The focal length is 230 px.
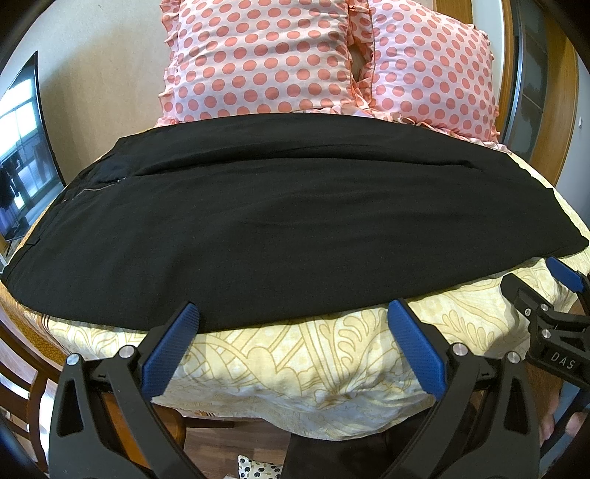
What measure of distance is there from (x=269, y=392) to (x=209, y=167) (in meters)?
0.22

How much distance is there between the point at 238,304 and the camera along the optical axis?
11.1 cm

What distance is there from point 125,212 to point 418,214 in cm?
26.1

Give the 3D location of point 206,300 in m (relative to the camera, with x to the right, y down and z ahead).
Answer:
(-0.048, 0.032, 0.112)

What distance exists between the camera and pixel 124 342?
0.308 ft

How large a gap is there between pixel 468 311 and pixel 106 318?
0.22 metres

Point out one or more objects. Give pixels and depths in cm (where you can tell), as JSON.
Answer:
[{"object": "yellow patterned bedspread", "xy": [302, 369], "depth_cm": 9.3}, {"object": "TV screen", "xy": [22, 155]}, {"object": "wooden chair", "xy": [22, 369]}]

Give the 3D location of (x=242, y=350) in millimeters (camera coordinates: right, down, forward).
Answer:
(-26, 53, 98)

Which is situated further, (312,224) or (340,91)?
(340,91)

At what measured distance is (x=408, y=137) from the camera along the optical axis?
0.969ft

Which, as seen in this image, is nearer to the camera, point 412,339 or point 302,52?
point 412,339

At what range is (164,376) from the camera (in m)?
0.07

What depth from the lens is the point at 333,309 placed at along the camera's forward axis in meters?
0.11

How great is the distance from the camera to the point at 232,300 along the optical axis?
113 mm

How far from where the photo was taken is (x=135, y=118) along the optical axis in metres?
0.49

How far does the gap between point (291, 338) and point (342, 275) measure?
0.04m

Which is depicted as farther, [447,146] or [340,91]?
[340,91]

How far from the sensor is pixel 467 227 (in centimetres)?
15.2
